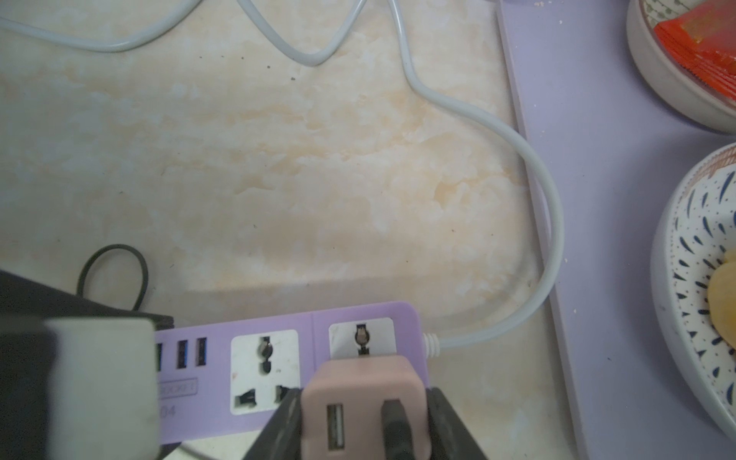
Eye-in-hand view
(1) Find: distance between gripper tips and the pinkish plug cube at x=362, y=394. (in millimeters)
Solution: 17 mm
